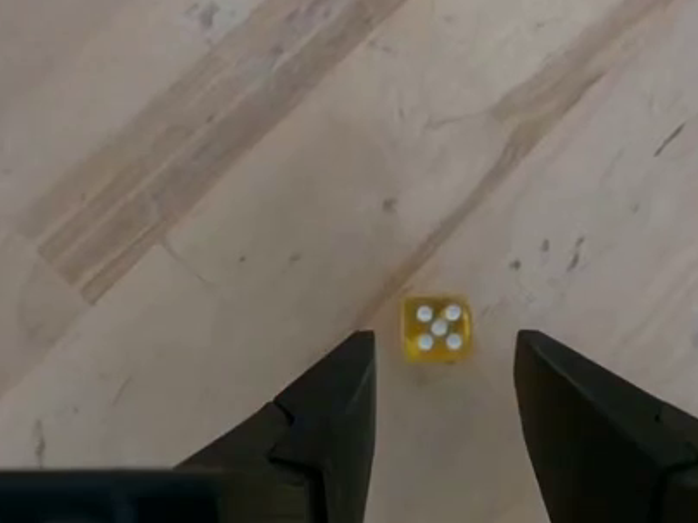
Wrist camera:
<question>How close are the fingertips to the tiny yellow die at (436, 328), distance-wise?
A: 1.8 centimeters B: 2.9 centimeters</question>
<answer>A</answer>
